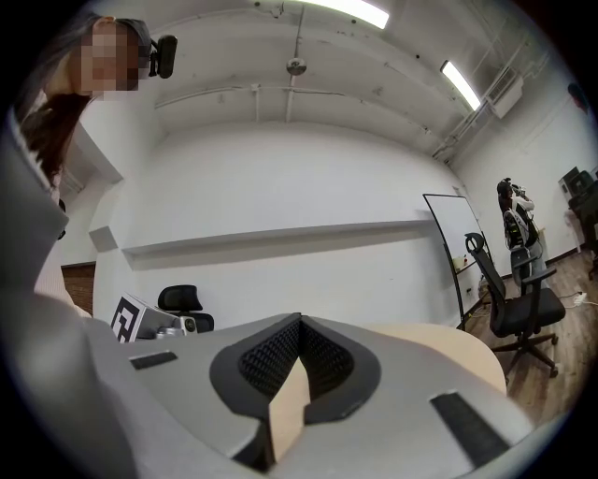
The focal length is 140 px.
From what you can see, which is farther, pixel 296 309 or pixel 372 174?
pixel 372 174

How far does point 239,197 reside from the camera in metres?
0.991

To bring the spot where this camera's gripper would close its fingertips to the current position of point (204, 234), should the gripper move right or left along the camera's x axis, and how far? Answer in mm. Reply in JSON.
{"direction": "left", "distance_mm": 645}

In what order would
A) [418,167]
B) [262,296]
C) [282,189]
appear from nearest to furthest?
[262,296] < [282,189] < [418,167]

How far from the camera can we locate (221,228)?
34.76 inches

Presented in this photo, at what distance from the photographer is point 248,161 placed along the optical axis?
1.139m

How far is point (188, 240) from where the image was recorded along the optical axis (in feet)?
2.739

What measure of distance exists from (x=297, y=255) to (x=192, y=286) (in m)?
0.777

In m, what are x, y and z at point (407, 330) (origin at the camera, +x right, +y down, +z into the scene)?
(0.542, 0.455, 0.542)

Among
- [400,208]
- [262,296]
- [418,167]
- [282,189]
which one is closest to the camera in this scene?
[262,296]

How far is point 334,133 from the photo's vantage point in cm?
156.0

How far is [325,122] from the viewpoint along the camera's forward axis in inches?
63.36

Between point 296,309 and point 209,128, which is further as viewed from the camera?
point 209,128

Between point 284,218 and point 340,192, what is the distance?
22.09 inches

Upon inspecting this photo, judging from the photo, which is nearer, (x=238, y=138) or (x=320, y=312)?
(x=320, y=312)

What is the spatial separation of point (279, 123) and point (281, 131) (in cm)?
22.7

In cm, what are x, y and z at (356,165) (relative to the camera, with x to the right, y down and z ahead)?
(60.1, -81.6, 136.5)

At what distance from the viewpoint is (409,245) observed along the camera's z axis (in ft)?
4.293

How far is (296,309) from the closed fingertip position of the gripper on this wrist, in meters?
0.928

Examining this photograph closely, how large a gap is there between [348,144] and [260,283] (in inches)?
71.20

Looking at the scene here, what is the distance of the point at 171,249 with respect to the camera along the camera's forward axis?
0.872m

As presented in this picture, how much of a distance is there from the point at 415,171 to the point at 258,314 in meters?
2.613

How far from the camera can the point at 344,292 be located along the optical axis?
102.9 cm

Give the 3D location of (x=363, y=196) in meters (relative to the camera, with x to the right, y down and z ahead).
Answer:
(0.577, -0.400, 1.201)

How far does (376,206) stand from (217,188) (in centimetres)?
137.0

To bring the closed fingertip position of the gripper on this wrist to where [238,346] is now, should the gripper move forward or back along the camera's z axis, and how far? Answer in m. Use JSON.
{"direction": "back", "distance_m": 0.045}

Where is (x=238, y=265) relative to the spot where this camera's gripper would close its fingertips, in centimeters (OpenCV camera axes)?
(-43.8, 12.3, 85.4)
